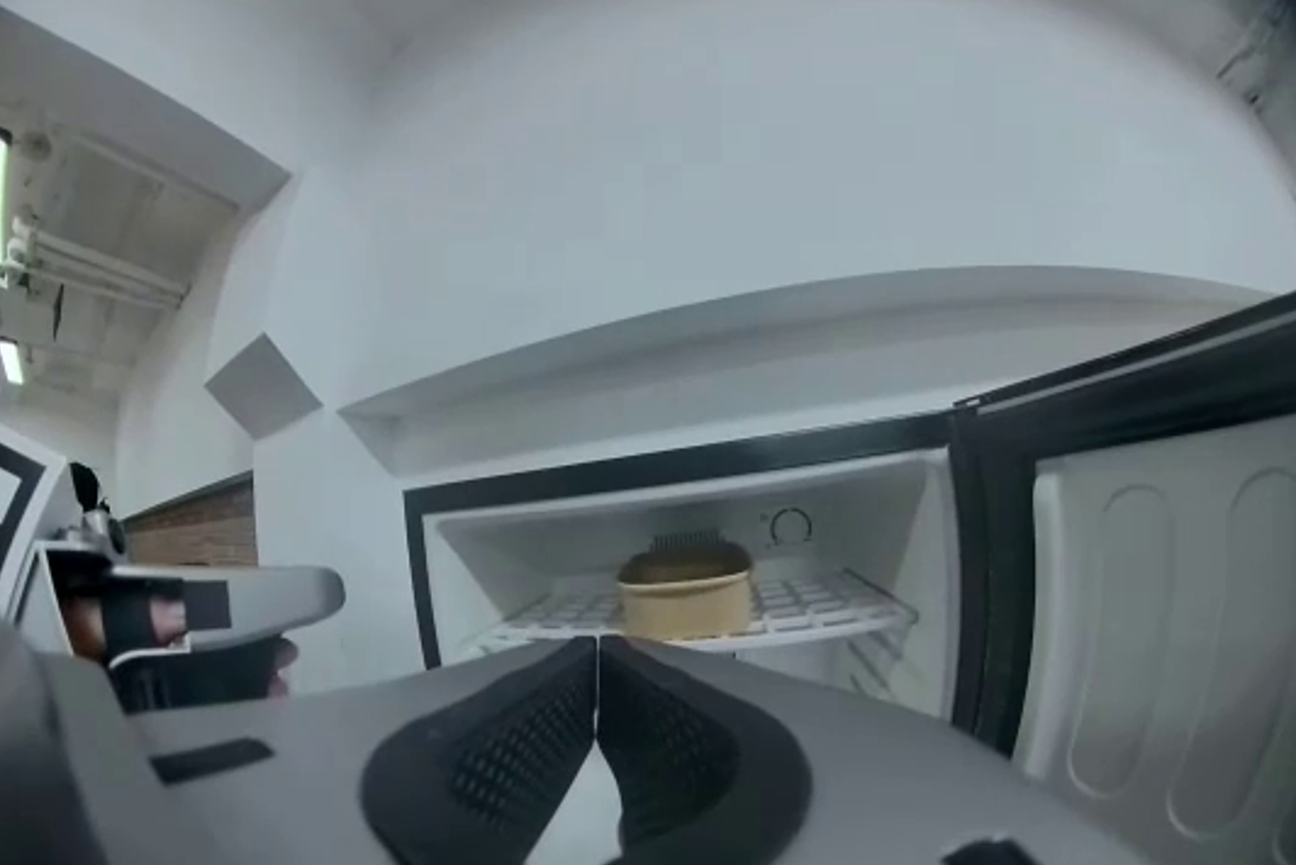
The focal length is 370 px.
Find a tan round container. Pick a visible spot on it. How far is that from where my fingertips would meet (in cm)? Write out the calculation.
Where the fingertips would meet: at (582, 639), depth: about 10.7 cm
Tan round container: at (678, 593), depth: about 25.5 cm
Ahead = object depth - fingertip depth = 25.5 - 10.7 = 14.8 cm
Right of the fingertips: about 6.0 cm
Down from the fingertips: about 3.9 cm
Straight-line distance = sqrt(ahead^2 + right^2 + down^2) = sqrt(14.8^2 + 6.0^2 + 3.9^2) = 16.4 cm
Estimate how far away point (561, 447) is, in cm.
71.1
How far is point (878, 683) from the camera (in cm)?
25.7
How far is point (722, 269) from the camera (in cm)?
49.0
